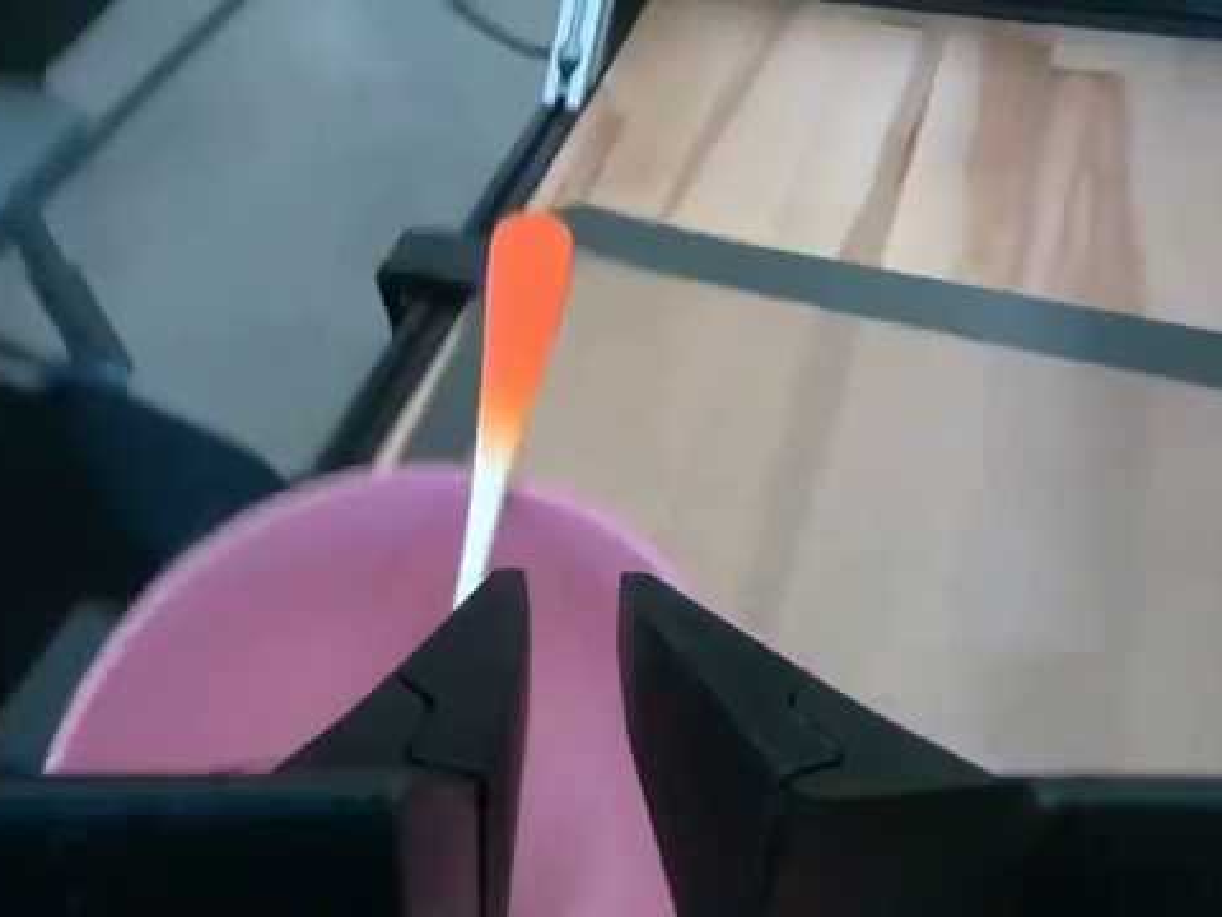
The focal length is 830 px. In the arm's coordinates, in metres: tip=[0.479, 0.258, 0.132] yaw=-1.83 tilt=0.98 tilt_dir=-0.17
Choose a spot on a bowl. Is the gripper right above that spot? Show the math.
Bowl: at (266, 676)
Where the gripper would land: (602, 815)
Offset right in the picture ≈ -0.085 m
Offset up in the picture ≈ 0.032 m
Picture right, in the arm's axes = (cos(yaw), sin(yaw)) = (cos(-1.83), sin(-1.83)) = (-0.256, -0.967)
Picture up, in the arm's axes = (-sin(yaw), cos(yaw)) = (0.967, -0.256)
Move = offset right × picture right + offset up × picture up = -0.085 × (-0.256, -0.967) + 0.032 × (0.967, -0.256) = (0.053, 0.074) m
Target = tip + move = (0.479, 0.258) + (0.053, 0.074) = (0.532, 0.332) m
Distance to move = √(0.053² + 0.074²) = 0.091 m
Lined up (within 0.02 m)? 0.091 ≥ 0.02, so no
